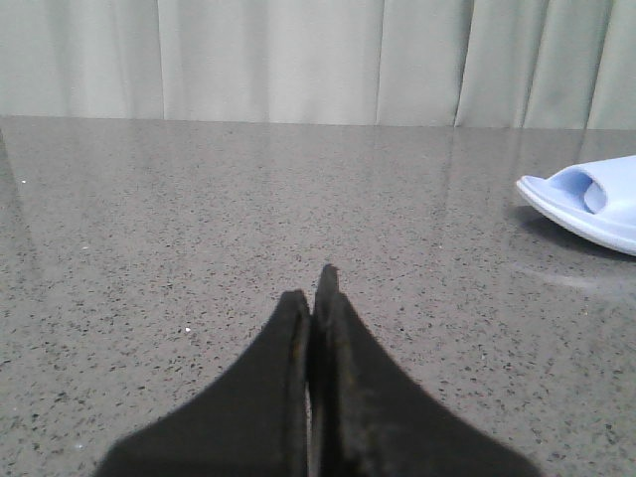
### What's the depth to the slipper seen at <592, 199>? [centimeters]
Depth: 37.6cm.

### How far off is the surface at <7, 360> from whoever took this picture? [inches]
Depth: 9.4in.

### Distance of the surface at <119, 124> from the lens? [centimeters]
70.6cm from the camera.

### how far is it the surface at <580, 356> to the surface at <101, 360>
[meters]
Straight line: 0.239m.

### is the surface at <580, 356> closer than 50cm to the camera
yep

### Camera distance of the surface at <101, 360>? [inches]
Its depth is about 9.5in.

